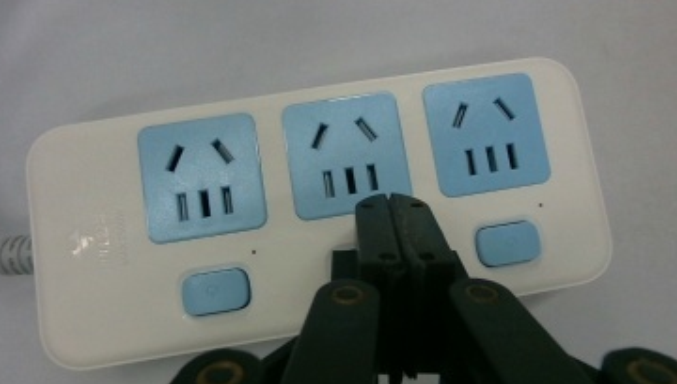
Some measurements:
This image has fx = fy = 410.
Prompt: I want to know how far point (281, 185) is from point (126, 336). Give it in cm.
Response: 6.1 cm

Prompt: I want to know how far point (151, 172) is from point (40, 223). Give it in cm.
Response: 3.5 cm

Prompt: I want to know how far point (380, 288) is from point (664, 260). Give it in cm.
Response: 13.8 cm

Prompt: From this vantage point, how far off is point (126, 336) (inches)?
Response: 4.6 in

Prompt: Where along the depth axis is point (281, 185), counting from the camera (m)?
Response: 0.122 m

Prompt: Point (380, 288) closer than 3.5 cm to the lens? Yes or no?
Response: no

